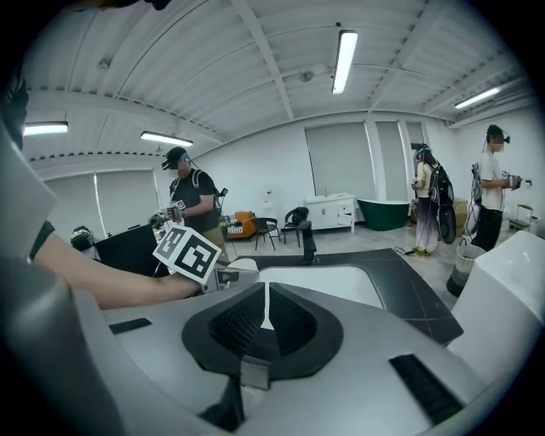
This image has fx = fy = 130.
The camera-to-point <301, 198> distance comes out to 3.1 m.
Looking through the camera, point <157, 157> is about 2.9 m away.
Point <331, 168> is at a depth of 2.8 m.
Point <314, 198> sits 2.7 m from the camera.
